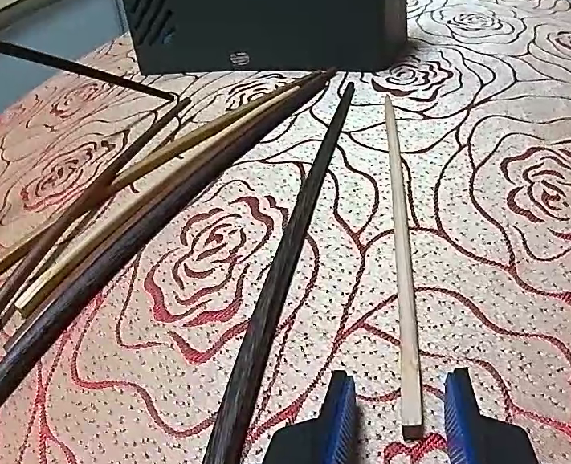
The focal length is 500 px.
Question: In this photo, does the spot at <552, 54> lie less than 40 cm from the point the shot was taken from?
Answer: Yes

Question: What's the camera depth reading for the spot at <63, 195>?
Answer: 24.9 cm

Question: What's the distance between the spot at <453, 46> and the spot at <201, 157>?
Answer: 21.1 cm

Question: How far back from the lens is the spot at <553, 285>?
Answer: 14.4 cm

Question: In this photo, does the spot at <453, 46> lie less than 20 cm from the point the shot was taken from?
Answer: No

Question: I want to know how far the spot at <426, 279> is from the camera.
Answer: 15.7 cm

